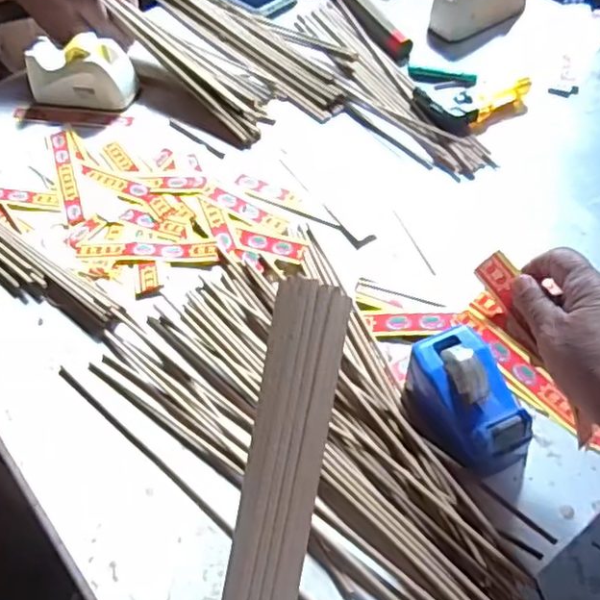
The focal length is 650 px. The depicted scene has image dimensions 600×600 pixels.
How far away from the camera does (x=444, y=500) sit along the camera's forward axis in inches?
17.07

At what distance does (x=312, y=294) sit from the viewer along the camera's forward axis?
28.8 cm

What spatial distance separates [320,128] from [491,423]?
0.398m

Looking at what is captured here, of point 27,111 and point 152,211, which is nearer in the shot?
point 152,211

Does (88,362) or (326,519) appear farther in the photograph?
(88,362)

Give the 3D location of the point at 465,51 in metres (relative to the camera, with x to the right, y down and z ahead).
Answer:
(0.192, -0.281, 0.781)

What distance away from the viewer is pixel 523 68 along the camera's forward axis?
29.56 inches

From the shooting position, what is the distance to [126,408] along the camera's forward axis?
0.517 meters

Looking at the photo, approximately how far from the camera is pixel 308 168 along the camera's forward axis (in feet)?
2.222

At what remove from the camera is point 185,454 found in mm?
491

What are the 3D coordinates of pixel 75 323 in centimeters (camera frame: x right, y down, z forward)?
(-19.7, 2.4, 57.2)

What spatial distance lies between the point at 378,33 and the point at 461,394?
1.657 feet

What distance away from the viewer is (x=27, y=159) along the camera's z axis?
71.2 cm

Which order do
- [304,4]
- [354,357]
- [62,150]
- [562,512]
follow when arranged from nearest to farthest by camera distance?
[562,512]
[354,357]
[62,150]
[304,4]

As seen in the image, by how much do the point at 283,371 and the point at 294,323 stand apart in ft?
0.072

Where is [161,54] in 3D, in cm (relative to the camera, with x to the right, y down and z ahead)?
(-15.7, -27.2, 76.8)

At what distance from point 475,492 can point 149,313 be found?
30.9cm

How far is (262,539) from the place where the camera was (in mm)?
265

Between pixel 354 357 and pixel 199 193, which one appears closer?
pixel 354 357

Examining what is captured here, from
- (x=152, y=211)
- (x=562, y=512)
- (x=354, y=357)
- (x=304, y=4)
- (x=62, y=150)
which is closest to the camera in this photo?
(x=562, y=512)

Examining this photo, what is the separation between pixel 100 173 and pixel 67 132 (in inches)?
3.57

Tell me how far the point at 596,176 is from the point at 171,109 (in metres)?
0.458

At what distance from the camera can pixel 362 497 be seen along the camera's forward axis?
453mm
